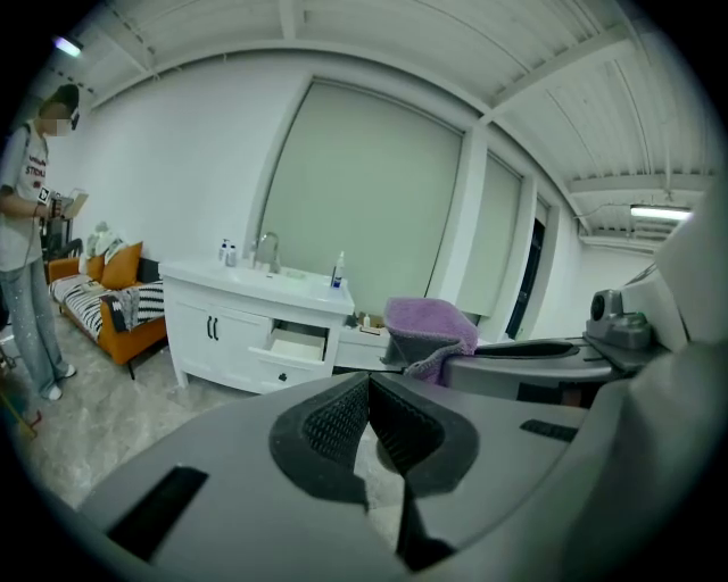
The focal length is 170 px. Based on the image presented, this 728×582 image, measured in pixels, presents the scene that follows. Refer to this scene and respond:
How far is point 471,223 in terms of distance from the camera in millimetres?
1337

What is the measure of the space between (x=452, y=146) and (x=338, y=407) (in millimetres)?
2118

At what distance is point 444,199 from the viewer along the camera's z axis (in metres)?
1.424

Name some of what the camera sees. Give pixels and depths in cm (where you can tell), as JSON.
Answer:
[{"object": "cloth", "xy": [431, 331], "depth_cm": 13.4}, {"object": "standing person", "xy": [29, 229]}, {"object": "drawer", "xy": [298, 342], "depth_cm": 80.6}]

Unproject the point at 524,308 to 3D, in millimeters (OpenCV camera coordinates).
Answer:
(2408, 299, 2050)

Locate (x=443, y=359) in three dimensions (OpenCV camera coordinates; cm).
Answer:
(5.7, 5.3, 11.6)

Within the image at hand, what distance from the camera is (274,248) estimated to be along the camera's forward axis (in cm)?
100.9

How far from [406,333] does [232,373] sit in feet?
3.476

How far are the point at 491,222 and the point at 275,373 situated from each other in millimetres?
2243

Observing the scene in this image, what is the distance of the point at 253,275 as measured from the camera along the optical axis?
95.9 centimetres

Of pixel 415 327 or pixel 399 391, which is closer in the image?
pixel 399 391

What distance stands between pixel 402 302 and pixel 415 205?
1.501m

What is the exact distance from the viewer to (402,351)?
13.4cm

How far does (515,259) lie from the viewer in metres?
1.634

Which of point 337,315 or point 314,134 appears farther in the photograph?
point 314,134

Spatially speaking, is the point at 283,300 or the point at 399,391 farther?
the point at 283,300

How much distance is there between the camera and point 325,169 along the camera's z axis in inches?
46.45

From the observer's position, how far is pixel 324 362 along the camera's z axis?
824mm
